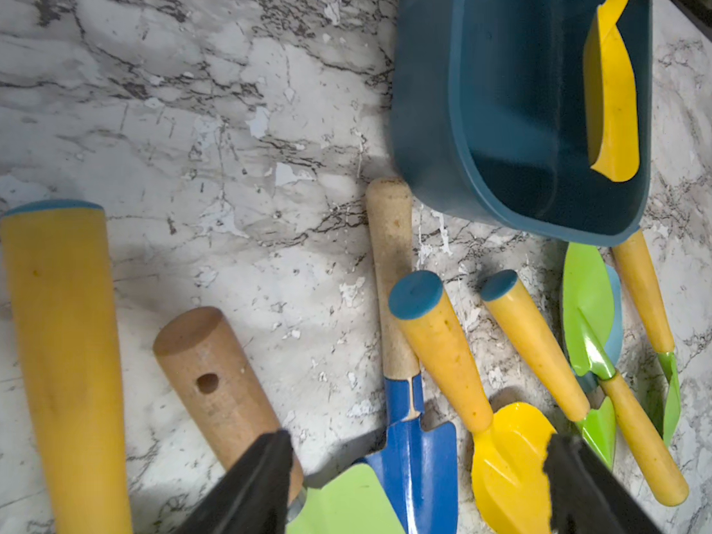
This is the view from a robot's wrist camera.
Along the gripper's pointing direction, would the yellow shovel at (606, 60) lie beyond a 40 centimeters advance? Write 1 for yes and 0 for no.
0

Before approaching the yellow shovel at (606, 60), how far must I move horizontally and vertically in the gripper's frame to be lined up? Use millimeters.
103 millimeters right, 51 millimeters up

